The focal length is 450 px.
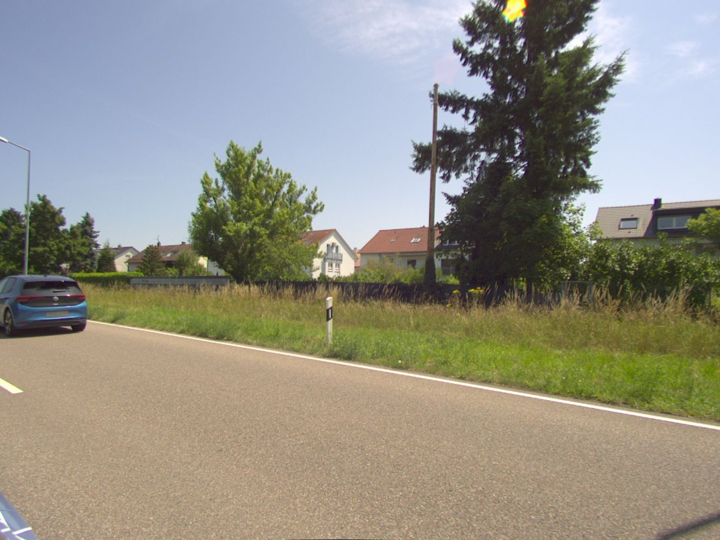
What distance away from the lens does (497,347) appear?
9.21 metres

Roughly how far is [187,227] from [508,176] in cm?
2153

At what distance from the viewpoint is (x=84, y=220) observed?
7213 cm

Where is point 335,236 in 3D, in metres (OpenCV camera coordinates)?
(-3.80, -5.13, 69.58)

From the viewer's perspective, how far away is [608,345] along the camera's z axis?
9.08m

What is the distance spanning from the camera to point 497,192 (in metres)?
19.9

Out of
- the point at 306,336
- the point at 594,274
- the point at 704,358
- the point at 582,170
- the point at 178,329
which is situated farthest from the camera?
the point at 582,170

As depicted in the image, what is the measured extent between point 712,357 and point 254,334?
9227 mm

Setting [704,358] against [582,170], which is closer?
[704,358]

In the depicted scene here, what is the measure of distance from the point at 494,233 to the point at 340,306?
8682 mm

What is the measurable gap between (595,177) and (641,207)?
1251 inches

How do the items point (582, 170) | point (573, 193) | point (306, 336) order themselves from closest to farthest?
point (306, 336), point (573, 193), point (582, 170)

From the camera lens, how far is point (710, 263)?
14.6 metres

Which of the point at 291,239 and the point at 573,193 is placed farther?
the point at 291,239

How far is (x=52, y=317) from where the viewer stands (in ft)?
32.7

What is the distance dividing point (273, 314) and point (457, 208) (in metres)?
11.8

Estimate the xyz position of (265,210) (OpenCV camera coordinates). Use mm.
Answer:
(-6462, -3971, 30455)

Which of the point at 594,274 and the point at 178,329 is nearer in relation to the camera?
the point at 178,329

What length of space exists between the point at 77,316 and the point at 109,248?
48522 millimetres

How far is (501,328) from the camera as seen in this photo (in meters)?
10.6

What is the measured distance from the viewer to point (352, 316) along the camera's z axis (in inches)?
518

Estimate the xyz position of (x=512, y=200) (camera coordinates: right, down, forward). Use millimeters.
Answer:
(6118, -2740, 18349)

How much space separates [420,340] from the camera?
1003 centimetres
